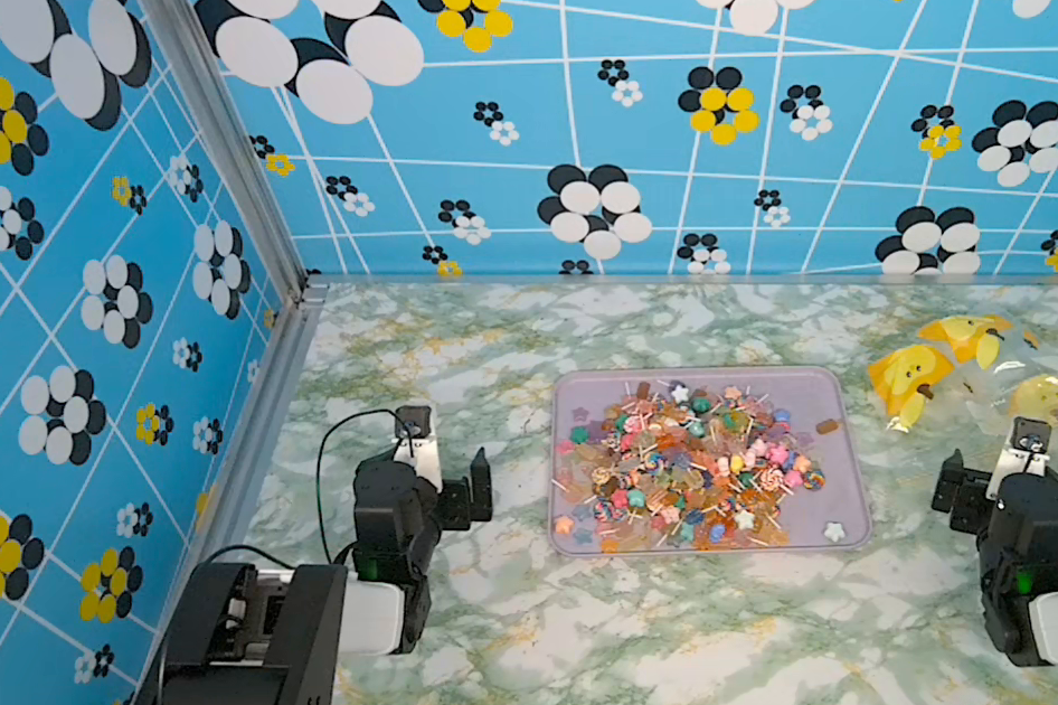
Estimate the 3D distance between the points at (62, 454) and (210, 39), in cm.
50.5
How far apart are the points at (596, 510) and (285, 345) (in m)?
0.549
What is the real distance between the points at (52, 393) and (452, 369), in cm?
46.5
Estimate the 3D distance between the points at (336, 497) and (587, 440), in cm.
31.3
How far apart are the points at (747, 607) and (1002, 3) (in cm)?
74.3
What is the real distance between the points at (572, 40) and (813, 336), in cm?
51.1
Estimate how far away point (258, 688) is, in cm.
46.6
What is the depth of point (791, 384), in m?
1.111
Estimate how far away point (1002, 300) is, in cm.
120.4
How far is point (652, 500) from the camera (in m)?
0.965
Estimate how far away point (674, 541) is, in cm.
95.5
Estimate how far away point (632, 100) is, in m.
1.048
